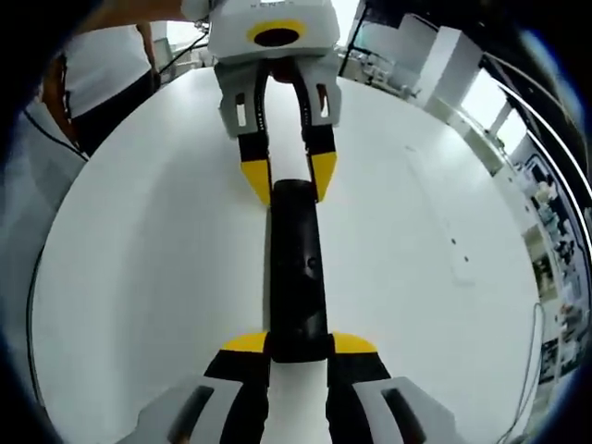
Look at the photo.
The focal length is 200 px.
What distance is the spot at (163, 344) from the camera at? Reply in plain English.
Its depth is about 10.5 cm.
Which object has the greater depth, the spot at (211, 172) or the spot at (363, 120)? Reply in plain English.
The spot at (363, 120) is more distant.
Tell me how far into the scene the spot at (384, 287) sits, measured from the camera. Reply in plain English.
Somewhere near 16.1 cm.
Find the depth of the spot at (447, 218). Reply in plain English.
The camera is 23.0 cm from the spot at (447, 218).
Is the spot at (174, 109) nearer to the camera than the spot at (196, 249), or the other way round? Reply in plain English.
The spot at (196, 249) is nearer the lens.
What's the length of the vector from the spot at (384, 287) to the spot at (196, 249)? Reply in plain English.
~16.7 cm
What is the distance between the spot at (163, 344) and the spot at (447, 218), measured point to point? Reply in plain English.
approx 36.4 cm
